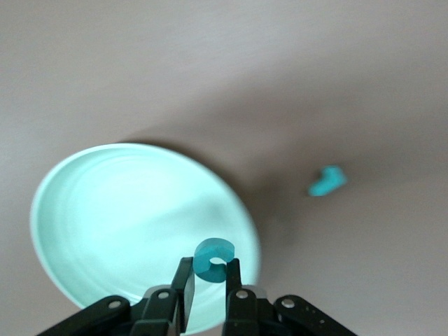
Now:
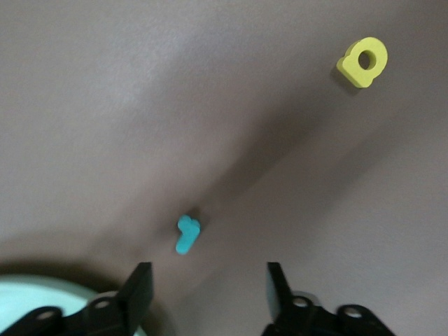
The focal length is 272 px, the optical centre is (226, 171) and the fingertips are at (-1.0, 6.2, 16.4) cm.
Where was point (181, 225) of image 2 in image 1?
[323, 171]
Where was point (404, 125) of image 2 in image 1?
out of view
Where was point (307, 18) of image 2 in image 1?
out of view
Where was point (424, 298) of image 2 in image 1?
out of view
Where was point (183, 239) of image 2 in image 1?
[322, 184]
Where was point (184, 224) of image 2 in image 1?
[326, 170]
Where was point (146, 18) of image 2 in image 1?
out of view
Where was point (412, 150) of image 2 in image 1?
out of view
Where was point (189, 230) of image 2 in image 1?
[331, 177]
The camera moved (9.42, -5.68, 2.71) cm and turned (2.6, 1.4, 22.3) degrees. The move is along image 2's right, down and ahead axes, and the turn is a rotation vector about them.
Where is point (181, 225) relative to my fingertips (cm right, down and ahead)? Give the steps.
In image 1: (323, 171)
Lens distortion: small
Without the rotation = (323, 171) rotated by (-2.6, -1.4, -22.3) degrees = (311, 148)
Disparity in x = 311 - 181 = 130 px
Pixels from centre = 311 - 226 = 85 px
Depth = (focal length · move right - pixels from centre · move ahead) / disparity = (272 · 9.42 - 85 · 2.71) / 130 = (2562.24 - 230.35) / 130 = 2331.89 / 130 = 17.9 cm
Right of the camera = (x - centre x) · depth / focal length = (181 - 226) · 17.9 / 272 = -3.0 cm
Down from the camera = (y - centre y) · depth / focal length = (225 - 171) · 17.9 / 272 = 3.6 cm
Offset = (right, down, depth) - fingertips = (-3.0, 3.6, 17.9) - (-1.0, 6.2, 16.4) = (-2.0, -2.6, 1.5) cm
Would the fingertips close on that exact spot? no
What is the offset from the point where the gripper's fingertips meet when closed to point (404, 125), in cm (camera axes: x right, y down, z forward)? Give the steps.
In image 1: out of view, so can't triangulate
Depth ≈ 18.3 cm
Right of the camera ≈ 12.2 cm
Down from the camera ≈ -3.1 cm
Offset = (right, down, depth) - fingertips = (12.2, -3.1, 18.3) - (-1.0, 6.2, 16.4) = (13.2, -9.3, 1.9) cm
Would the fingertips close on that exact spot? no
